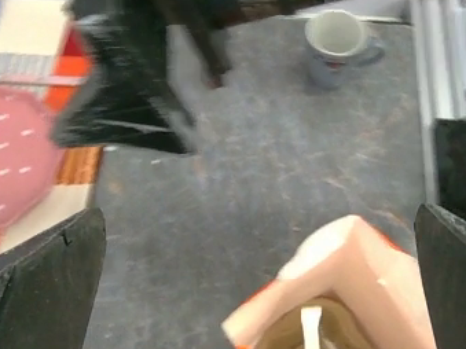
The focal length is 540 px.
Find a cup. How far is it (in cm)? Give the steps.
Position in the image: (344, 44)
Edges: (308, 63), (366, 25)
Size in the image = √((366 − 308)² + (63 − 25)²) = 69 px
Actual size ≈ 8.0 cm
Depth = focal length × actual size / size in the image = 540 × 8.0 / 69 = 62.6 cm
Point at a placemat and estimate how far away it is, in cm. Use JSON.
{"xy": [26, 36], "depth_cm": 73.1}
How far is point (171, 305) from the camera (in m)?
0.574
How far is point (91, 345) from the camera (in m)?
0.554
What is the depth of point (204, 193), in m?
0.633
